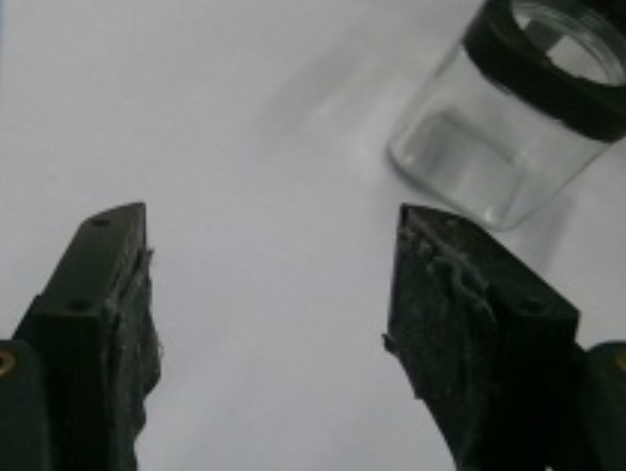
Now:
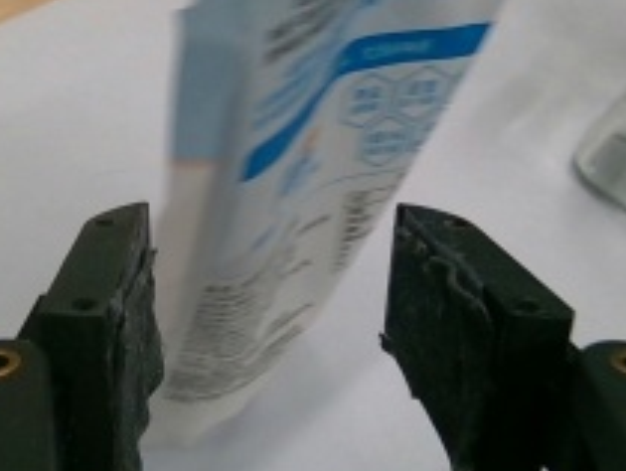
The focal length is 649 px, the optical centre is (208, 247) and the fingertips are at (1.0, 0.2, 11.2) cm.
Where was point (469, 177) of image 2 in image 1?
[279, 174]
